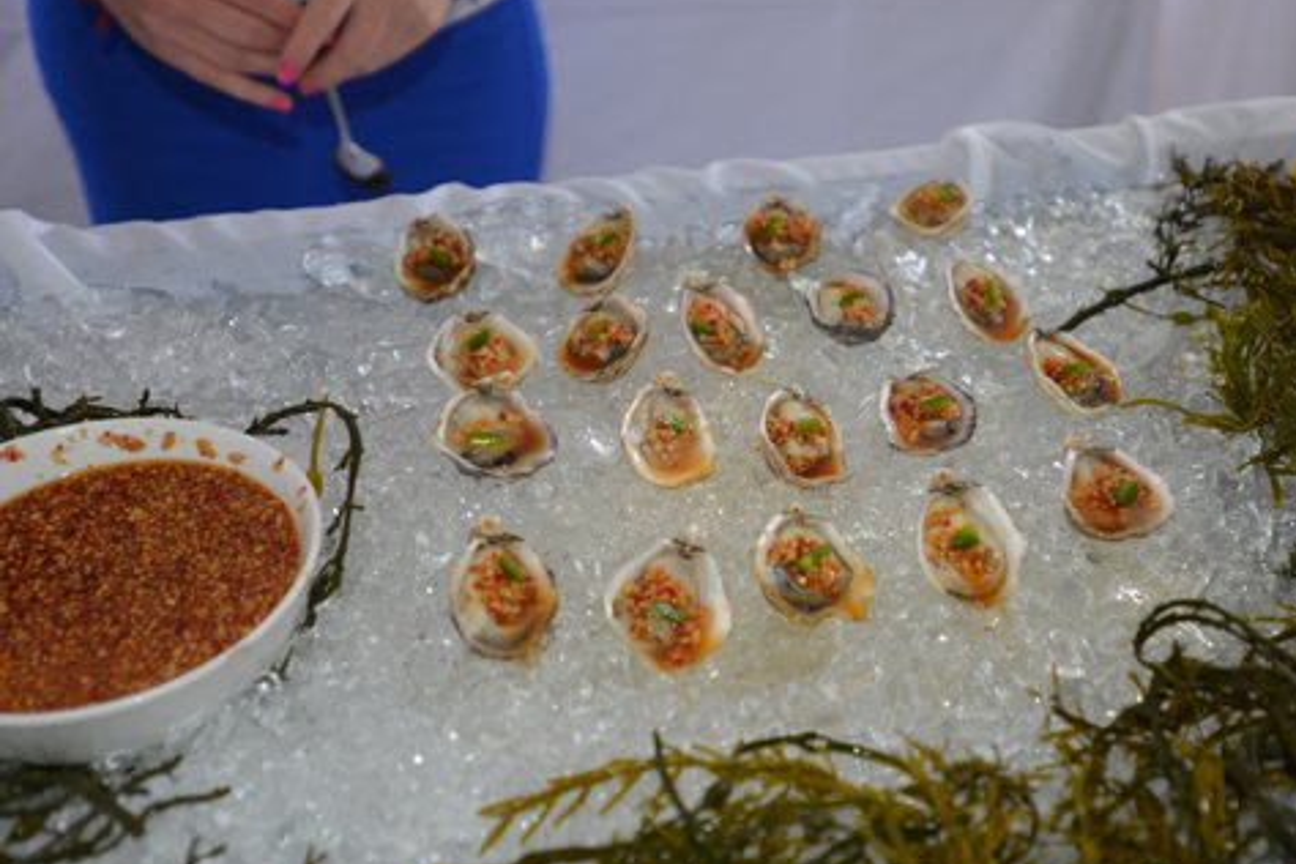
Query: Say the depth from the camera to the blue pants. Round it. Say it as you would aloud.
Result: one hundred nineteen centimetres
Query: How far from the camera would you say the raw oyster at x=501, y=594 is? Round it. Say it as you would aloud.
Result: eighty-six centimetres
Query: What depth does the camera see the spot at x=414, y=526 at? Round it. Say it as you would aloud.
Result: ninety centimetres
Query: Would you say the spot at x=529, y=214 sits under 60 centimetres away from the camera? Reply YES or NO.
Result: NO
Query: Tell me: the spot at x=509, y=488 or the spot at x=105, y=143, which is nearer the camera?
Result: the spot at x=509, y=488
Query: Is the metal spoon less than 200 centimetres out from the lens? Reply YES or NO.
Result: YES
